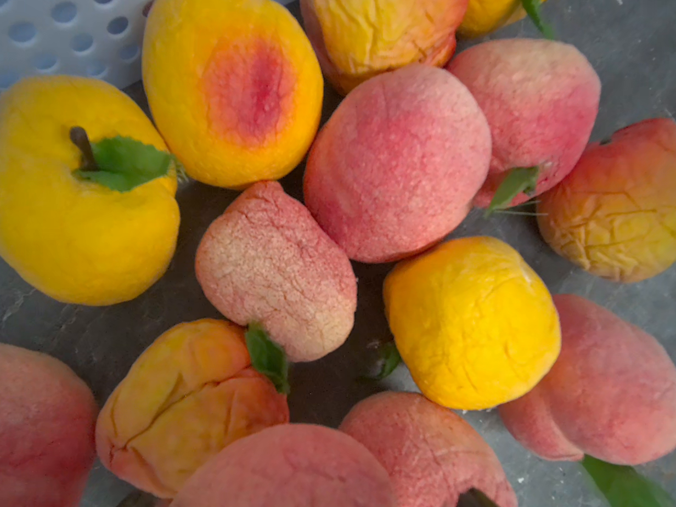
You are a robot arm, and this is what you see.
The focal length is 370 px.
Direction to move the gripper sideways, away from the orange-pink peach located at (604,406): left.
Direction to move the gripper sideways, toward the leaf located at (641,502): right.
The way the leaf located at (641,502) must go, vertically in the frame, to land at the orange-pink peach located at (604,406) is up.
